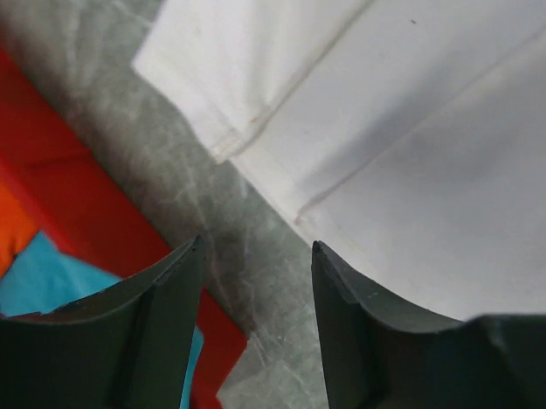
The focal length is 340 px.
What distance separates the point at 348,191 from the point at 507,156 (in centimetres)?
7.8

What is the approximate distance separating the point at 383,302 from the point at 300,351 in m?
0.200

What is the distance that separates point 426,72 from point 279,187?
4.03 inches

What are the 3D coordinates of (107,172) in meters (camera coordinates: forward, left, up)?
(0.288, 0.141, 0.027)

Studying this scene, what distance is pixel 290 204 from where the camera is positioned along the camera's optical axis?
21.8 cm

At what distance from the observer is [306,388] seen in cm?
27.0

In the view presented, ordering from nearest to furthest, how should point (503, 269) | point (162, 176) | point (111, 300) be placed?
point (111, 300) → point (503, 269) → point (162, 176)

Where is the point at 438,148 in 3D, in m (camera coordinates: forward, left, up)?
(0.168, -0.082, 0.028)

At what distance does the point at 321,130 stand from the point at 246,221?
85 mm

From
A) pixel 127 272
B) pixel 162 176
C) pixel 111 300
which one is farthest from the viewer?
pixel 162 176

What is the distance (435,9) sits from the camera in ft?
0.495

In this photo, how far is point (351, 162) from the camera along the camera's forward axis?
191mm

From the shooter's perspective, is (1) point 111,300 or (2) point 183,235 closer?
(1) point 111,300

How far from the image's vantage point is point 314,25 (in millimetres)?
175

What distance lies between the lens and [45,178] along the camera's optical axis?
233mm

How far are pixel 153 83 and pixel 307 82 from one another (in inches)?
4.01

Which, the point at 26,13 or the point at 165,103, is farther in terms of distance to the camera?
the point at 26,13

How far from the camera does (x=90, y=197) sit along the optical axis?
25.4cm

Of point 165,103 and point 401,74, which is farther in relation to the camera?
point 165,103

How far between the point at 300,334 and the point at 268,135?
14.8 cm

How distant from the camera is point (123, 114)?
0.259 m

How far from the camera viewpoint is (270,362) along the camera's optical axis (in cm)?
27.8

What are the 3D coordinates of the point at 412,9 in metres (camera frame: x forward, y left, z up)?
(0.155, -0.063, 0.089)
